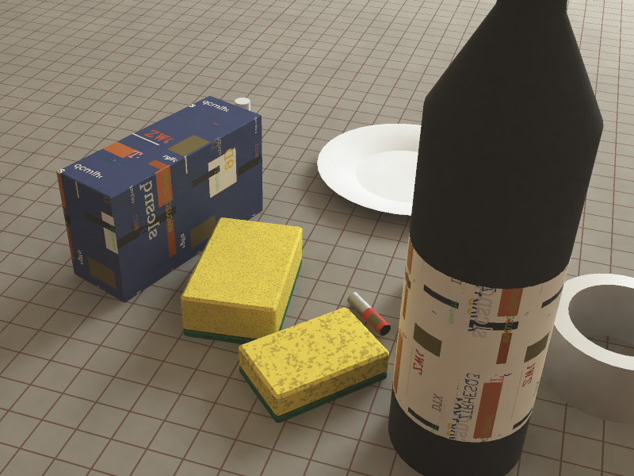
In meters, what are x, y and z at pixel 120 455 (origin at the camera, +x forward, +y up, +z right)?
(0.526, -0.137, -0.123)

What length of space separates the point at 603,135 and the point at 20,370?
63.5 cm

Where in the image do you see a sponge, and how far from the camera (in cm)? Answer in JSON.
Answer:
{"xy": [312, 363], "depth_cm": 56.2}

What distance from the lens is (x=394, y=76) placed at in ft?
3.297

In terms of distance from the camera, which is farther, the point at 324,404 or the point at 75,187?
the point at 75,187

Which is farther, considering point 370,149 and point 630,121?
point 630,121

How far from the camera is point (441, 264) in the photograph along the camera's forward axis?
43.2 cm

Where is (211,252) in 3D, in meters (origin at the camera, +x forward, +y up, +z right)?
(0.641, -0.011, -0.081)

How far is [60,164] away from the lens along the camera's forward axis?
815mm

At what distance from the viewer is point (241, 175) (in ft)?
2.330

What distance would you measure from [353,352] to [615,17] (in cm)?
83.7

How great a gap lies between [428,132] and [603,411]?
26.2cm

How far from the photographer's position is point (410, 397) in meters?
0.497

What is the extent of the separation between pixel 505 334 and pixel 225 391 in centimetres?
21.6

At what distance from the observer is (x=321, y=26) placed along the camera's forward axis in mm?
1131

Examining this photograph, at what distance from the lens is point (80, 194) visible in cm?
61.3

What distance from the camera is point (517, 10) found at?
0.373m
